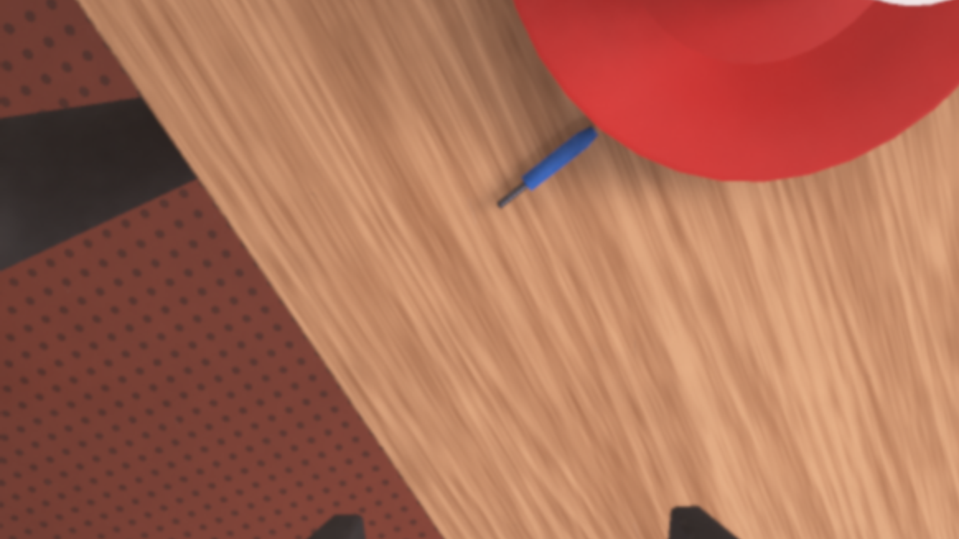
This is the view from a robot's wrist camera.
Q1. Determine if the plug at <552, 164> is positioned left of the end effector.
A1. no

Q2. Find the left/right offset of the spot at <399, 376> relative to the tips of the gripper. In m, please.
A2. 0.06 meters to the left

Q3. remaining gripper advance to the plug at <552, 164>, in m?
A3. about 0.25 meters

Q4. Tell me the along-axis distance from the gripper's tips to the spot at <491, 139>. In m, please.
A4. about 0.26 meters

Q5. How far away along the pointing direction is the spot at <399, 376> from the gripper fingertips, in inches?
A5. about 10 inches

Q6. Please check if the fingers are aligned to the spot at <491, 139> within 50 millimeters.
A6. yes

